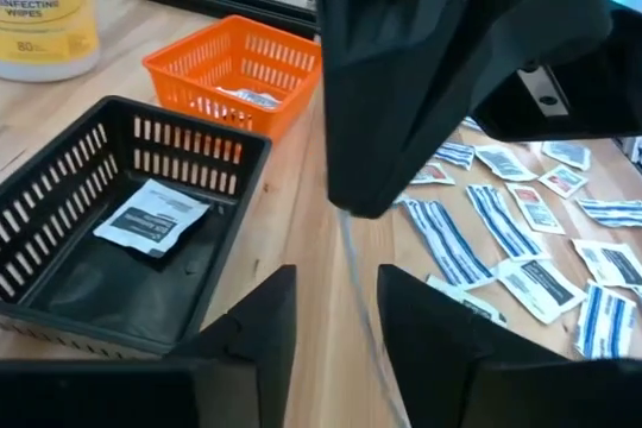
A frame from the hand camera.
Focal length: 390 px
<question>Moving from the narrow bandage packet at column 606, row 314 to the white packet at column 157, row 213, does the horizontal pixel coordinate increase?</question>
<answer>no</answer>
<question>If every pixel's y is replaced by the image height minus y, which side of the white packet at column 157, row 213 does the narrow bandage packet at column 606, row 314 land on, right or left?</question>
<answer>right</answer>
